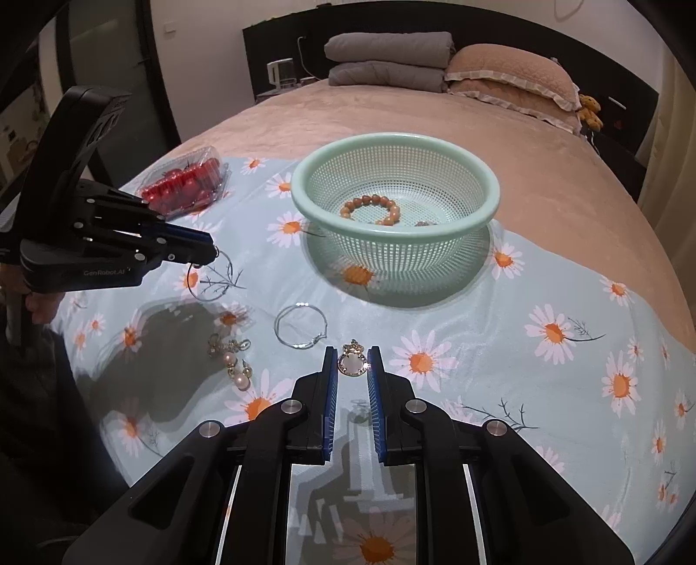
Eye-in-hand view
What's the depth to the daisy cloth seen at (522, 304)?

About 21.4 cm

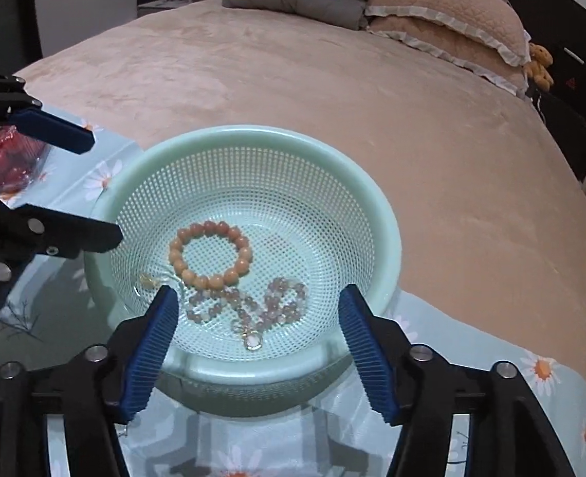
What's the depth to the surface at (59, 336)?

About 18.9 cm

